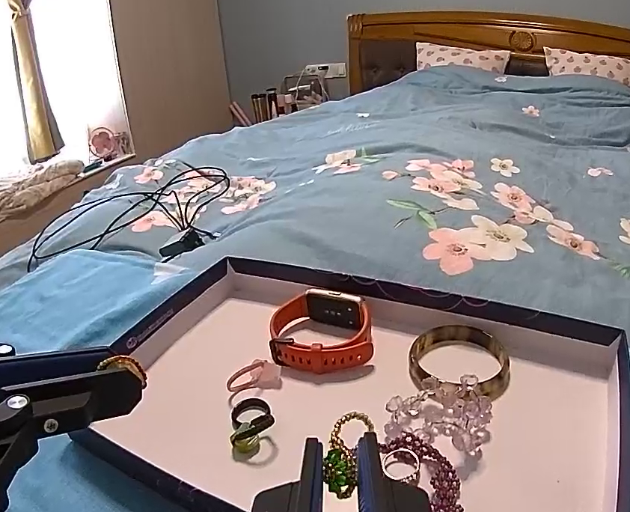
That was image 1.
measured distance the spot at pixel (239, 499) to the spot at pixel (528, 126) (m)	1.35
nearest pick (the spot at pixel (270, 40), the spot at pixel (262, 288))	spot at pixel (262, 288)
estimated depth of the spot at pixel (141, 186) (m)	1.04
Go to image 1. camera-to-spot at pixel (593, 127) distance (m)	1.31
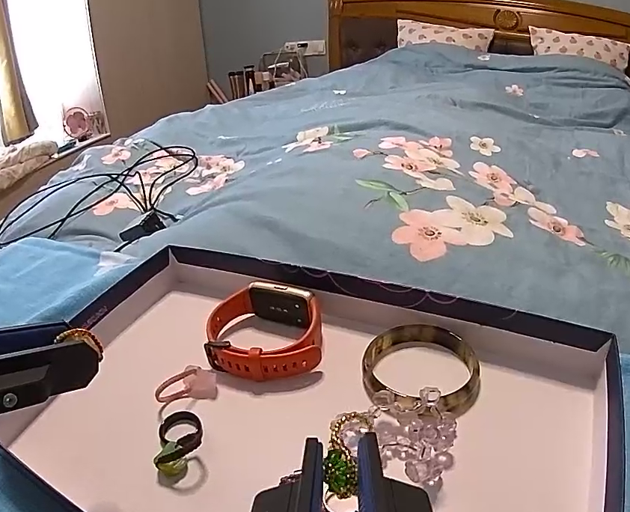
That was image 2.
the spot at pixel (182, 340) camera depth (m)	0.28
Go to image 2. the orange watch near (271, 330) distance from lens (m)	0.28
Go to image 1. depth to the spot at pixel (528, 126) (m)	1.25
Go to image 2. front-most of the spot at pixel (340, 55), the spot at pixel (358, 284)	spot at pixel (358, 284)
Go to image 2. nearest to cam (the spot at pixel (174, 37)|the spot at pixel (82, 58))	spot at pixel (82, 58)
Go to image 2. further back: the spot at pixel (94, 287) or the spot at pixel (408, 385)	spot at pixel (94, 287)
